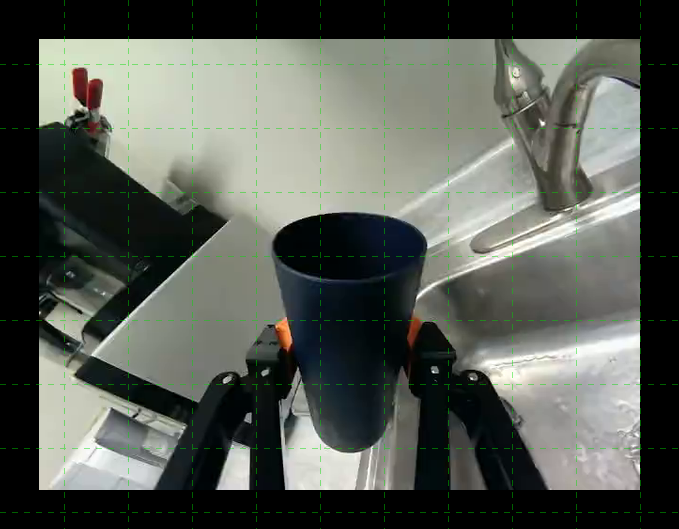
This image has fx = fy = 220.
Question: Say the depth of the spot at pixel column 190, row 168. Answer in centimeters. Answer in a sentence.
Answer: I'd say 53.4 centimetres.

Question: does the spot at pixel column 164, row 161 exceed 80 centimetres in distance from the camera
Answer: No

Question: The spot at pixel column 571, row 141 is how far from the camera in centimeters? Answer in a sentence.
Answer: The camera is 21.5 centimetres from the spot at pixel column 571, row 141.

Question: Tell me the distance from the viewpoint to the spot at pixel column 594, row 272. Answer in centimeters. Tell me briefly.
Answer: Approximately 30.0 centimetres.

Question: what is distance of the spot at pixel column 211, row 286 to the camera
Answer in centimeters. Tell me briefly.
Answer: Approximately 39.6 centimetres.

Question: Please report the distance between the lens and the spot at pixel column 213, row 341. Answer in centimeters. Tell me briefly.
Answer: 36.6 centimetres, roughly.

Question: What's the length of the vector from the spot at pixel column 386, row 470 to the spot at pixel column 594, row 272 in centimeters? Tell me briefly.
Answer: Looks like 37.6 centimetres.

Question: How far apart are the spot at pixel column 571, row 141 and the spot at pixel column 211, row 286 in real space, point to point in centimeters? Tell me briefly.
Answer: Around 52.0 centimetres.

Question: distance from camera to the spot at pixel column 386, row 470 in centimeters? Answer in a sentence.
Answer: It's 26.0 centimetres away.

